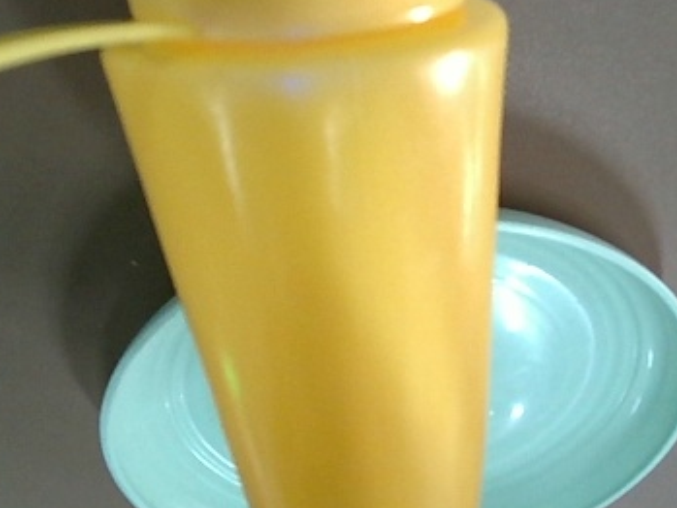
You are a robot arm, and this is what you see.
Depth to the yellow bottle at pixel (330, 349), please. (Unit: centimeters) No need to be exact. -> Approximately 8 cm.
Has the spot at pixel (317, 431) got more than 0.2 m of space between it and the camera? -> No.
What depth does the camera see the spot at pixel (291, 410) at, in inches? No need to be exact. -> Approximately 3 in.
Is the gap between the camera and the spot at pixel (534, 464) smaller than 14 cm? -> No.
